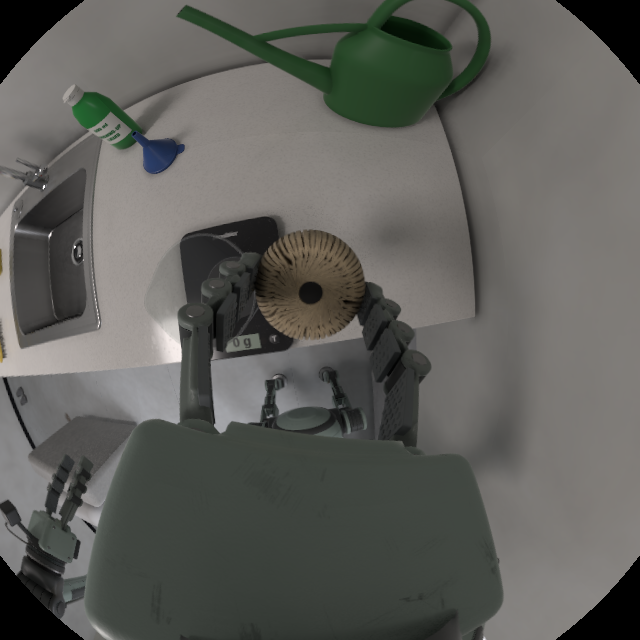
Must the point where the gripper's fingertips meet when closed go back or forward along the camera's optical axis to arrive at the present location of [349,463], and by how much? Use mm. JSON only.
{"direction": "back", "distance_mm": 107}

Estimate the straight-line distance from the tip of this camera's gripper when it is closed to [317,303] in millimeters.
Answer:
9

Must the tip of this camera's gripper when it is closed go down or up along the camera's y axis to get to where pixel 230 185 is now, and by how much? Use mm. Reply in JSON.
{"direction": "up", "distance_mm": 213}

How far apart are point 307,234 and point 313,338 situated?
6.6cm

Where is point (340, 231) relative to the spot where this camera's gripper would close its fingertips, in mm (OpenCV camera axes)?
(40, -130, 229)

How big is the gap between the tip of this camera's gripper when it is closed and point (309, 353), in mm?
1222

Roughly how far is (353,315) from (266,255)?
2.61 inches

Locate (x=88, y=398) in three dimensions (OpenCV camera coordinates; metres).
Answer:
(-1.941, 0.658, 1.256)

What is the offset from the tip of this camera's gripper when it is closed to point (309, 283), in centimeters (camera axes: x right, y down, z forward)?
(0.0, -0.5, -0.8)

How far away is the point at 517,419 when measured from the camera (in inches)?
12.34

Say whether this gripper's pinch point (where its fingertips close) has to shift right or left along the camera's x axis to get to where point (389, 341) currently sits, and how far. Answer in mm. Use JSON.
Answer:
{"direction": "right", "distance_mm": 39}

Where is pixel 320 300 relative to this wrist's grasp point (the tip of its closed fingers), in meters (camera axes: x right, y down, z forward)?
(0.006, 0.005, -0.005)

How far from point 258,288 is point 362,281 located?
6.4cm

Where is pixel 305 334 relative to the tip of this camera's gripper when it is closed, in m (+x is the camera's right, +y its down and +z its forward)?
(-0.004, 0.027, 0.010)

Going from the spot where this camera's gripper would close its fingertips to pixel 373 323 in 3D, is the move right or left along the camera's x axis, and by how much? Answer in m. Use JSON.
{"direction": "right", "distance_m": 0.036}

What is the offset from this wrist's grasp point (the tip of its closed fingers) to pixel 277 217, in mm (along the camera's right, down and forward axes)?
(-64, -151, 215)

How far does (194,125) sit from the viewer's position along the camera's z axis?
31.2 cm

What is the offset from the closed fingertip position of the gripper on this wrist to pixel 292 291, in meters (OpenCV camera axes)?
(-0.010, 0.000, -0.008)

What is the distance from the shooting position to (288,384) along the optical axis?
137.2 cm

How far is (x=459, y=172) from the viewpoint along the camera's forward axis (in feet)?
1.234
